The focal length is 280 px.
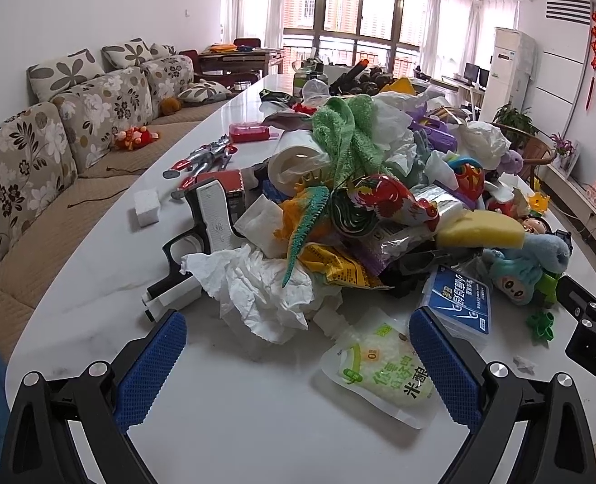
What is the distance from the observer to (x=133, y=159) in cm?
120.9

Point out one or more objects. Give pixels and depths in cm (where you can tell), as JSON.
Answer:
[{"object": "toy gun", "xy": [202, 231], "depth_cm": 23.2}, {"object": "white table", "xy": [85, 317], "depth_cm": 19.6}, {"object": "green cloth", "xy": [345, 132], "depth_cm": 24.9}, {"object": "green-and-white food pouch", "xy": [383, 367], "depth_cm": 17.7}, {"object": "sofa", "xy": [3, 177]}]

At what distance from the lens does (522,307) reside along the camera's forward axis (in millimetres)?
234

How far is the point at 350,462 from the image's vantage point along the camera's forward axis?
136mm

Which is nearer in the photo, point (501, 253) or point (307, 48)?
point (501, 253)

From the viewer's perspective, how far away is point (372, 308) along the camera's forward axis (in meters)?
0.230

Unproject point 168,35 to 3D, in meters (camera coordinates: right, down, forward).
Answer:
(-1.233, -1.936, 1.877)

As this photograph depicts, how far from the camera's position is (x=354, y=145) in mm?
252

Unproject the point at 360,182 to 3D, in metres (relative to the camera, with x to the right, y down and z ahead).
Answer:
(0.050, -0.047, 0.214)

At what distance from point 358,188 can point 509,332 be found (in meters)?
0.214

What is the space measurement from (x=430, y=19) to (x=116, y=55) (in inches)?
173.98

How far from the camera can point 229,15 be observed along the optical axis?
3046mm

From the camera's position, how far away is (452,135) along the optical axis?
29.4 centimetres

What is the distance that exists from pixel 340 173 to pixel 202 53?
11.149ft

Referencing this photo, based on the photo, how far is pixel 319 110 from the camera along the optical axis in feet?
0.935

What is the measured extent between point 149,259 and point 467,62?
511.6 cm

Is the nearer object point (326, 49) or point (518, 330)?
point (518, 330)

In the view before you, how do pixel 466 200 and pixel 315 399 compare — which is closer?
pixel 315 399
